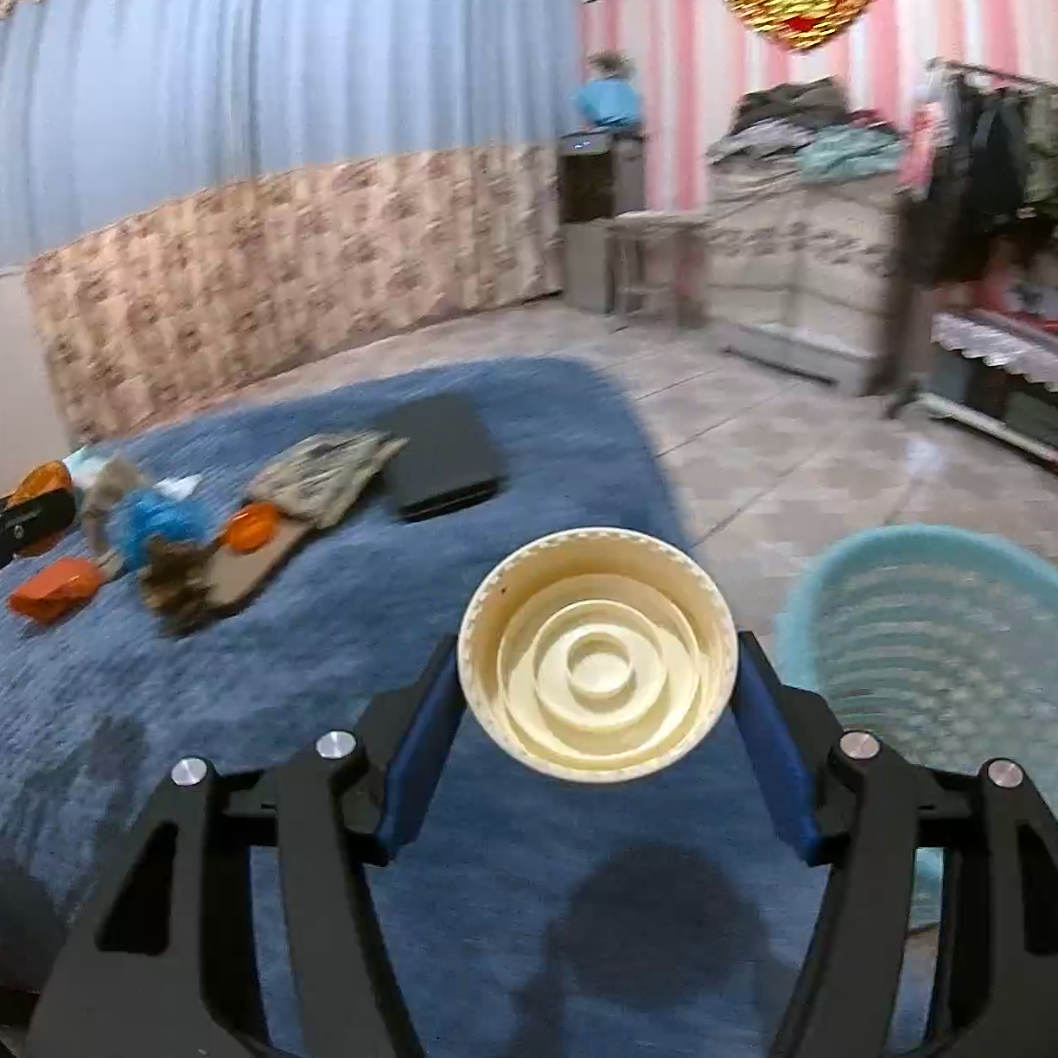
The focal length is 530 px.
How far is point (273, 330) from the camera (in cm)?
207.1
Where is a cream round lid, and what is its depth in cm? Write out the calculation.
Position in the image: (598, 678)
Opposite edges: (458, 656), (737, 656)
Span in the image = 737 − 458 = 279 px
Actual span ≈ 6.0 cm
Depth = focal length × actual span / span in the image = 530 × 6.0 / 279 = 11.4 cm
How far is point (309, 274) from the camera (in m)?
2.10
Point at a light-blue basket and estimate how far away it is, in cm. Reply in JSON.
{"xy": [974, 670], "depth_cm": 31.4}
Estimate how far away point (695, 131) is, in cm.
221.9
